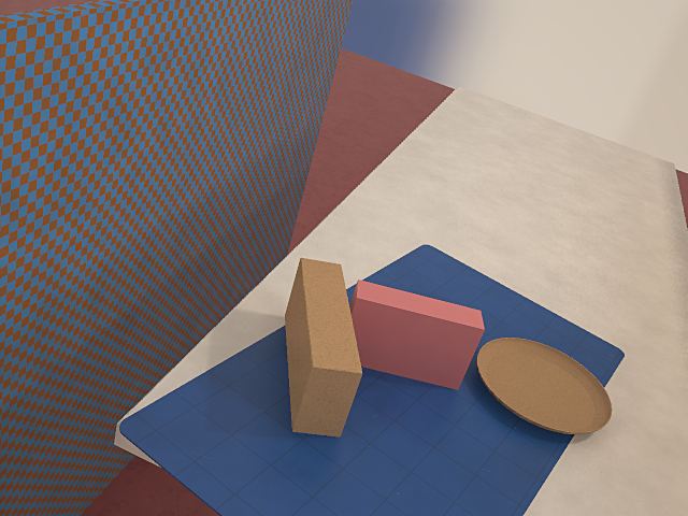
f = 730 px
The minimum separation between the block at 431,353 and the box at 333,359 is 8 millimetres.
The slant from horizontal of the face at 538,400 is 0°.
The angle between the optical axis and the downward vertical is 61°.
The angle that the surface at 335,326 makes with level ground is 0°.
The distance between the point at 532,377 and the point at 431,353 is 143 millimetres.
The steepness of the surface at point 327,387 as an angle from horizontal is 90°.
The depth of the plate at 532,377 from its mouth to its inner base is 11 millimetres.
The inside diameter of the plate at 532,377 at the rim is 149 millimetres.
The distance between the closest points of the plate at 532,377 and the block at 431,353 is 20 millimetres.
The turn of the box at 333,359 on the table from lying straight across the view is 84°.
